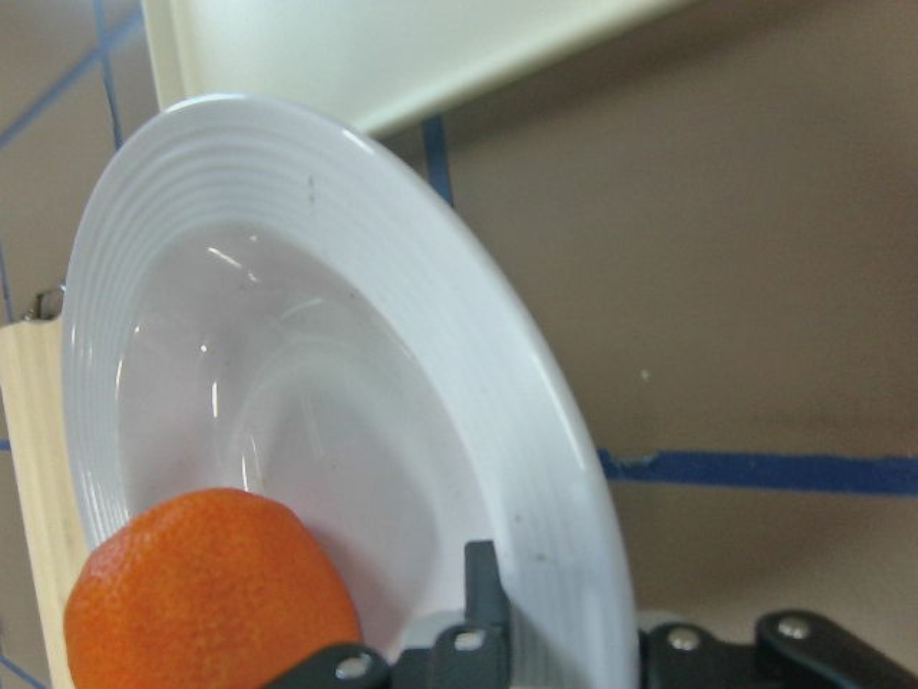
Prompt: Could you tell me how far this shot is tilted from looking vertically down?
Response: 40°

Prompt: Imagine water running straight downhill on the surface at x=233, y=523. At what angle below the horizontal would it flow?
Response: 87°

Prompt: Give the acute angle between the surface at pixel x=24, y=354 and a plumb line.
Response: 87°

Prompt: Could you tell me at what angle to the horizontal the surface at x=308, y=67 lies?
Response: 0°

